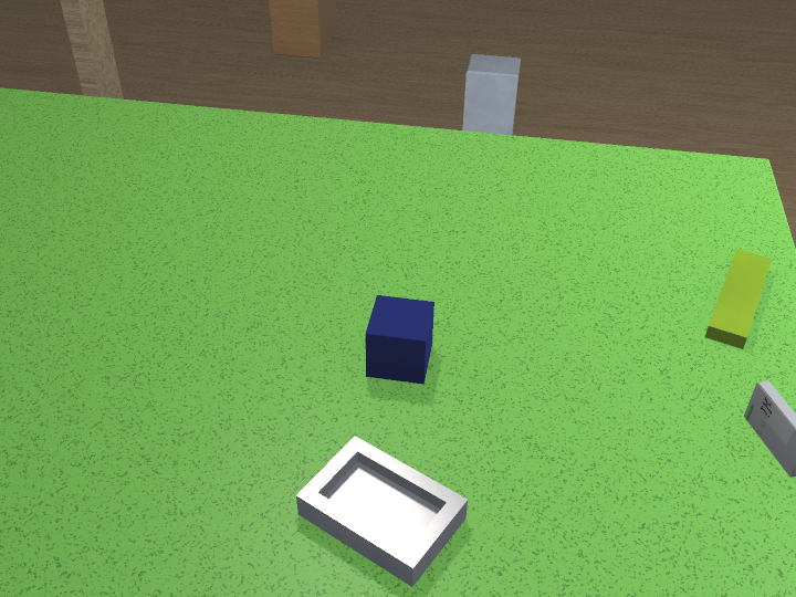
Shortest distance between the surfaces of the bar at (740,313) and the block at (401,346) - 19.2 centimeters
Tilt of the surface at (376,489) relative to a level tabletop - 0°
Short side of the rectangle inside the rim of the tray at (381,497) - 3.6 centimeters
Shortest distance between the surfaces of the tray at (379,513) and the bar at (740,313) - 23.5 centimeters
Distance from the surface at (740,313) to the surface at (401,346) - 24.8 centimeters
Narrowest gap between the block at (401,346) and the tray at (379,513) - 6.6 centimeters
